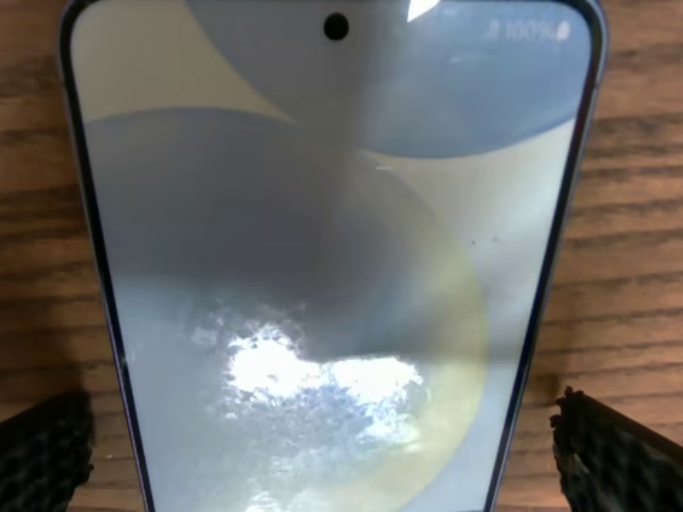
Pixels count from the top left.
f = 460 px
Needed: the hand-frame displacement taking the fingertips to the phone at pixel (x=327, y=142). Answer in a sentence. From the current fingertip position, the phone is reached by moving 0.4 centimetres to the right, 5.7 centimetres up and 0.1 centimetres forward.
